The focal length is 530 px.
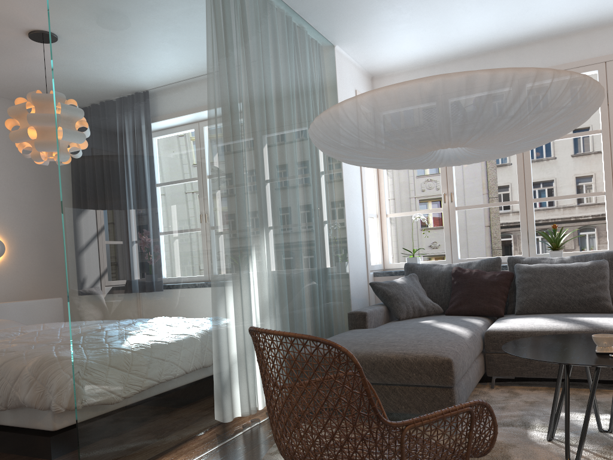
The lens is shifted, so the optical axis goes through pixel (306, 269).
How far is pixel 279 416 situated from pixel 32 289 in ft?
15.2

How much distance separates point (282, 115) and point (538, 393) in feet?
8.14

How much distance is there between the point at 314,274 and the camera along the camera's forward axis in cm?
395

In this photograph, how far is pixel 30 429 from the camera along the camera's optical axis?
2.92m

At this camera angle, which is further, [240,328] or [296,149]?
[296,149]

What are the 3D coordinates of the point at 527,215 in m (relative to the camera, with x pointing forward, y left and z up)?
(4.81, -2.01, 0.50)

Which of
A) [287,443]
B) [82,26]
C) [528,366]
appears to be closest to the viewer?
[287,443]

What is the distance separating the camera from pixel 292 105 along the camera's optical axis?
12.4ft

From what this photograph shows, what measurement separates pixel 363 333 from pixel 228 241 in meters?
1.14

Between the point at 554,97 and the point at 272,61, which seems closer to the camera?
the point at 554,97

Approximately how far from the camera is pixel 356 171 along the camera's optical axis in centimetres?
487

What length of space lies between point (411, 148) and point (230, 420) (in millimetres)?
1718

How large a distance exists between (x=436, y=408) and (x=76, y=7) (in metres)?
2.45

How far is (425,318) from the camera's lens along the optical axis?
4118 millimetres

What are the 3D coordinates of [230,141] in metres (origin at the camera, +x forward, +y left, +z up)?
(3.04, 0.44, 0.74)

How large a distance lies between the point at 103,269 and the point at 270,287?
1346 mm

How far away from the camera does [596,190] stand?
171 ft

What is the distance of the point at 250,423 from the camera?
3.07m

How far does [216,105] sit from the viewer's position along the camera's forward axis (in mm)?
2936

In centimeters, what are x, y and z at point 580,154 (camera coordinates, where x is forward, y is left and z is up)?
(5303, -2749, 1157)

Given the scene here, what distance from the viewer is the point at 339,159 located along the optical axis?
301 centimetres

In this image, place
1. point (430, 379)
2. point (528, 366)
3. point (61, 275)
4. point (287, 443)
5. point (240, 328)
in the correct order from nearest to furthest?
point (287, 443) → point (430, 379) → point (240, 328) → point (528, 366) → point (61, 275)

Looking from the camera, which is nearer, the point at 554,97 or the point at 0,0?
the point at 554,97
